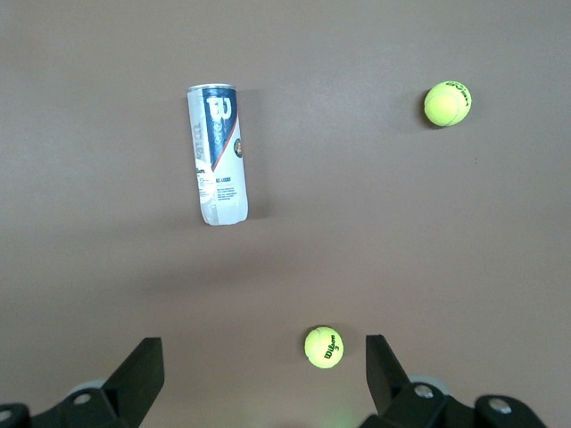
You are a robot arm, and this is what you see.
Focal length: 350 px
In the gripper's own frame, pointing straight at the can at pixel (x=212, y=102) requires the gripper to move up.
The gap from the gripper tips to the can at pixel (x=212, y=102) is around 40.3 cm.
